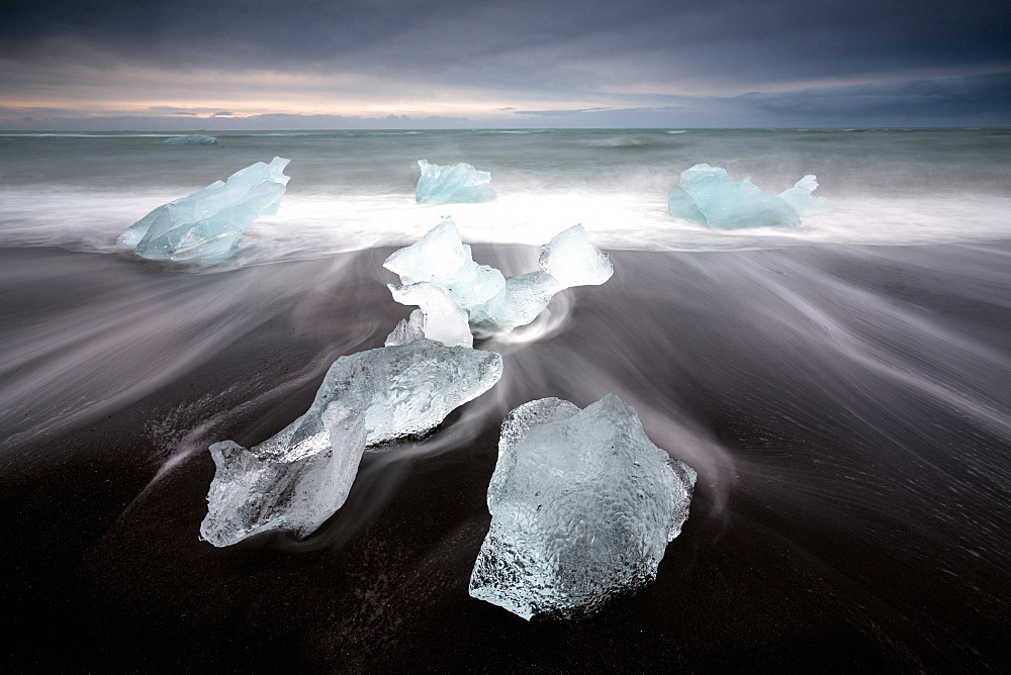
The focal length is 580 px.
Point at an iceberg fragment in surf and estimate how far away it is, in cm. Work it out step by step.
Location: (340, 436)
Edge pixels: (200, 531), (483, 351)
Span in pixels = √((483 − 200)² + (531 − 351)²) = 335 px
Real span ≈ 90.0 cm
Depth = focal length × real span / span in pixels = 580 × 90.0 / 335 = 155.8 cm
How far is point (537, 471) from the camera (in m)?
1.33
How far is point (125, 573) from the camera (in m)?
1.32
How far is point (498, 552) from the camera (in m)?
1.25
